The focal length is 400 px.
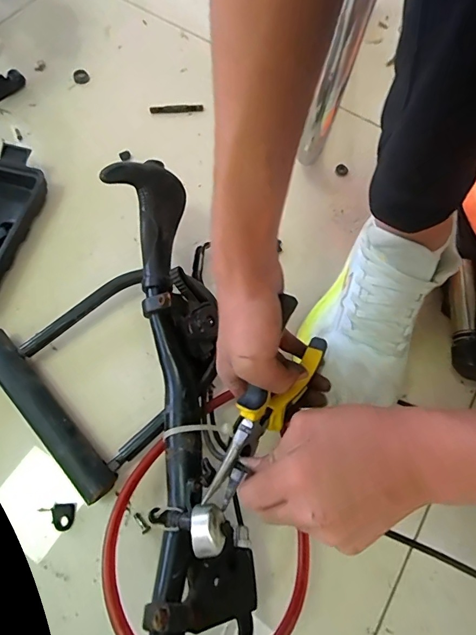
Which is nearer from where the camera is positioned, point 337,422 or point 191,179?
point 337,422

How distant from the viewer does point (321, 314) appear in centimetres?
39.5

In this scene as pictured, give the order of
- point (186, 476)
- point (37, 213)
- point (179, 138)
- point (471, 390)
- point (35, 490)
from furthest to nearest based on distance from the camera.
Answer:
1. point (179, 138)
2. point (37, 213)
3. point (471, 390)
4. point (35, 490)
5. point (186, 476)

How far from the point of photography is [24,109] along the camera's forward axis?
1.747 ft

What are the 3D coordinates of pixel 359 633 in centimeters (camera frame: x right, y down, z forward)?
(10.2, 26.5, 33.6)

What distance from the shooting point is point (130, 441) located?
36.5cm

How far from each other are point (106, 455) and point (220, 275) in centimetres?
22.1

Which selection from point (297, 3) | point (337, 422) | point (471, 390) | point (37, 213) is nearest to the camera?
point (297, 3)

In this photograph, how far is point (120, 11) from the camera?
2.015 feet

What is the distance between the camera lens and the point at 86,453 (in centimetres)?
35.2

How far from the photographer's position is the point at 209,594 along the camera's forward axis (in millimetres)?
294

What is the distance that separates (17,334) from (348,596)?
1.318 feet

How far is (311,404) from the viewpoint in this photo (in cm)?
34.1

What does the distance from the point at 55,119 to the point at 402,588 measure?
652mm

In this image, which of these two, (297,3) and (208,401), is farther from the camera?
(208,401)

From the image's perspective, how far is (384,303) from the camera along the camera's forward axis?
34.5cm

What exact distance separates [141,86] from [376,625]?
672 mm

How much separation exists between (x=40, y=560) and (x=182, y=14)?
0.723 metres

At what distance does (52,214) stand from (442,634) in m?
0.568

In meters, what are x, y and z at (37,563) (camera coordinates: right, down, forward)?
(-0.171, 0.210, 0.342)

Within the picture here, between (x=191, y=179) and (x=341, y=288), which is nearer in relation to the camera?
(x=341, y=288)

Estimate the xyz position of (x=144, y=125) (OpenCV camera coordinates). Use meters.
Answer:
(-0.123, -0.254, 0.531)

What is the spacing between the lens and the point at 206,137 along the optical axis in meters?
0.526
